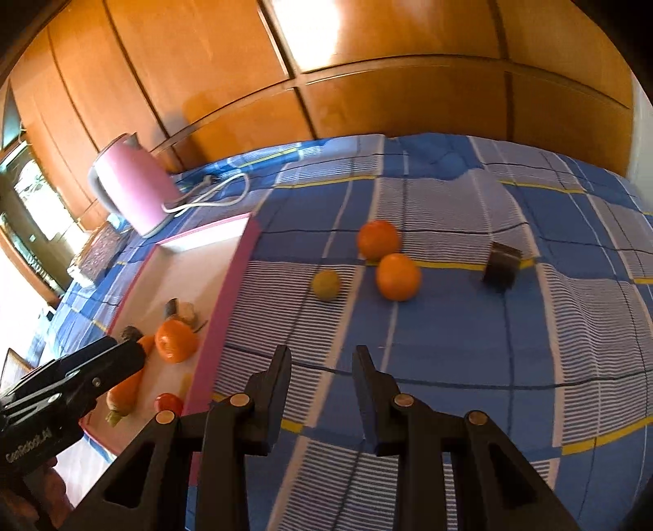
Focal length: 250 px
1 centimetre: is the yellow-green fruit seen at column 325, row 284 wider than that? Yes.
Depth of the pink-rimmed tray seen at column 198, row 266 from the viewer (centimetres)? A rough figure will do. 31 centimetres.
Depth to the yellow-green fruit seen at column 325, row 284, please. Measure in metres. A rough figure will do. 0.21 metres.
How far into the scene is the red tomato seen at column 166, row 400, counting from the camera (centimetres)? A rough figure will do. 16 centimetres.
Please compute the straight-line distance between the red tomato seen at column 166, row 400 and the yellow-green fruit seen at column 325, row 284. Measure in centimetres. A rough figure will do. 17 centimetres.
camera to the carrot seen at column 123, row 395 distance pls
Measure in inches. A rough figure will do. 7 inches.
